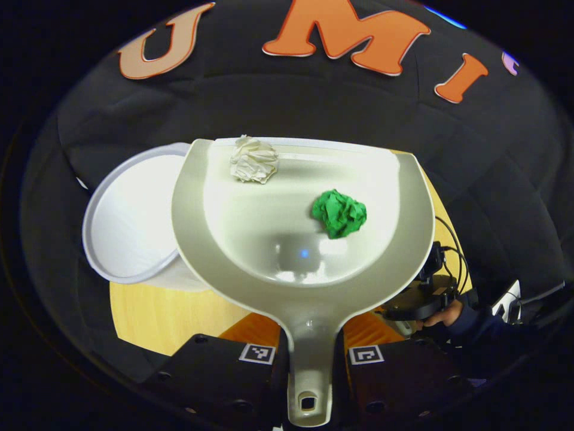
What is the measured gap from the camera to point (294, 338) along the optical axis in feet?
0.263

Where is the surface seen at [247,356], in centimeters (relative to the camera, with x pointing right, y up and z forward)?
(-1.9, -6.5, 5.7)

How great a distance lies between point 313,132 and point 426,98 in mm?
401

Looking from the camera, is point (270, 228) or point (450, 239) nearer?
point (270, 228)

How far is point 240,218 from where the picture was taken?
14.3 centimetres

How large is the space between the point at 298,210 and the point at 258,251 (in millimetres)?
46

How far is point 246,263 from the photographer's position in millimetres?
132

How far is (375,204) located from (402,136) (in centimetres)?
61.2

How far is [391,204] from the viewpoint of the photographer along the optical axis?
14.1cm

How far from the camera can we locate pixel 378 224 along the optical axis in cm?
13.8

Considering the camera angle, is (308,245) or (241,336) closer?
(241,336)

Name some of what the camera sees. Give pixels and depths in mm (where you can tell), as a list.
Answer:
- white garbage bin (130, 221)
- dustpan (309, 263): 134 mm

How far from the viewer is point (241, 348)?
6.3 centimetres

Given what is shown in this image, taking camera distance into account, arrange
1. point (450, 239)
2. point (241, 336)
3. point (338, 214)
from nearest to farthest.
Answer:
1. point (241, 336)
2. point (338, 214)
3. point (450, 239)

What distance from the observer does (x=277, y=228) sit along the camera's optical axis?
5.57 inches

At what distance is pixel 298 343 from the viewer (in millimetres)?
78

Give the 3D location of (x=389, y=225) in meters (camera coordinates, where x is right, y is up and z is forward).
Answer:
(0.082, -0.009, 0.137)

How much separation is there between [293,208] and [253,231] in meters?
0.036
